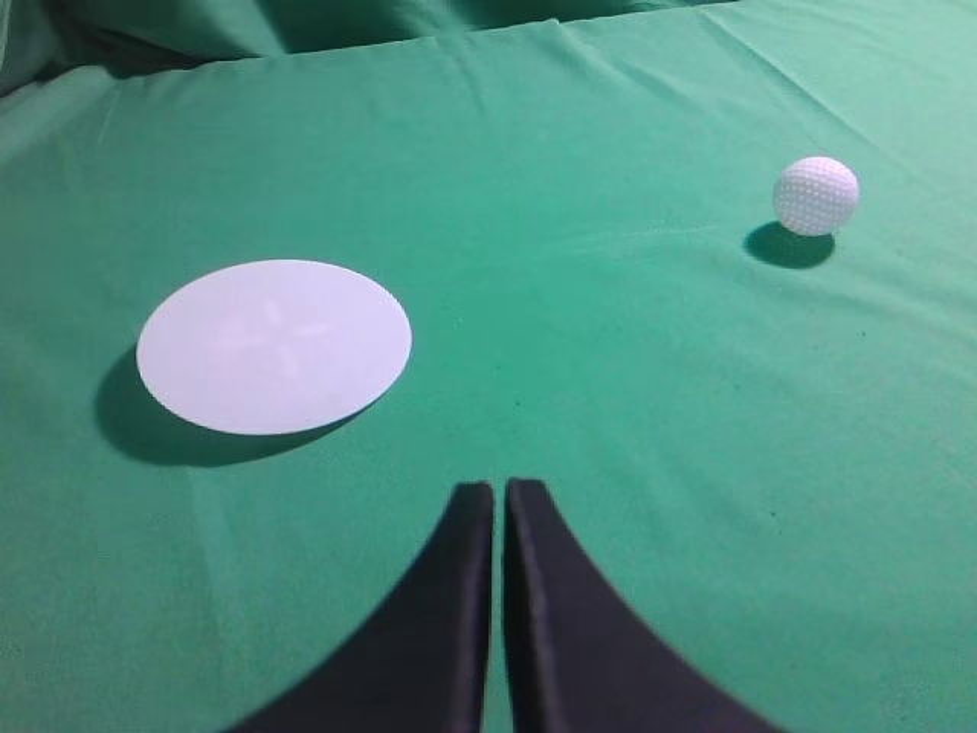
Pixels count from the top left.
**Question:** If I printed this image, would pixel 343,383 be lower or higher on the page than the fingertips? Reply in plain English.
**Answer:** In the image, pixel 343,383 appears higher than the fingertips.

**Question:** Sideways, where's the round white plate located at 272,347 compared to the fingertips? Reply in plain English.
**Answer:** The sideways correction needed to align the end effector with the round white plate located at 272,347 is 10.2cm to the left.

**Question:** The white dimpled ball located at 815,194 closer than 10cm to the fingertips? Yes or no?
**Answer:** No.

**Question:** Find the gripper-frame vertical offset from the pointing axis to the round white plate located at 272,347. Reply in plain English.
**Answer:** The up/down offset of the round white plate located at 272,347 from the tool axis, in the tool frame, is 5.2cm down.

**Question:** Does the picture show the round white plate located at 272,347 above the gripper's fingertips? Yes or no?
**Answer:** Yes.

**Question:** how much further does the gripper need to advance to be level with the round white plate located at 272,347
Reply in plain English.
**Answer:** Depth-wise, along the approach, the round white plate located at 272,347 lies in front of the fingers by 21.5cm.

